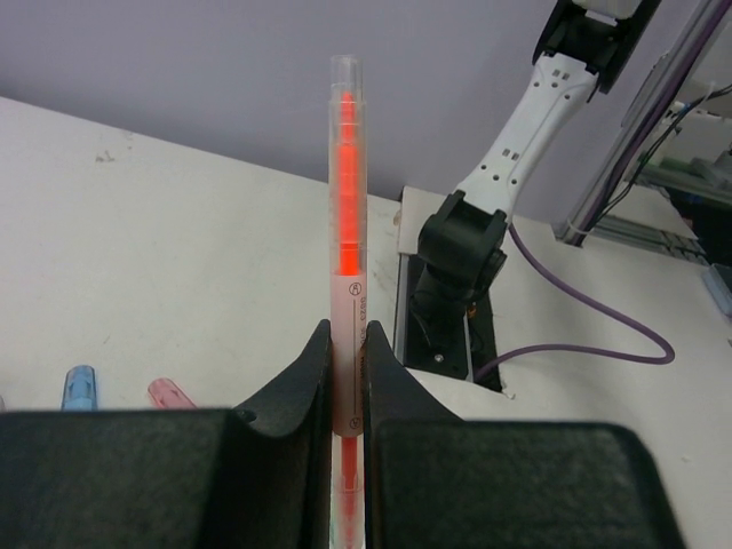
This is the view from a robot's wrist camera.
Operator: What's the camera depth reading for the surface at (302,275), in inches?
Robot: 21.5
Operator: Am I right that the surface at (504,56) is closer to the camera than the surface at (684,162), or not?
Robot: yep
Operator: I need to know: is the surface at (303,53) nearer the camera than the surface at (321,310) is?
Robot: nope
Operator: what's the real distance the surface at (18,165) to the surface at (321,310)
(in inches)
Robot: 17.7
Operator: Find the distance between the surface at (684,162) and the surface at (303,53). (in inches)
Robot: 43.3
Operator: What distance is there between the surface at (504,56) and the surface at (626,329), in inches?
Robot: 16.5
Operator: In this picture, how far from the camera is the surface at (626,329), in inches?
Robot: 24.2
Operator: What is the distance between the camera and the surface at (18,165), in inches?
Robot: 22.7
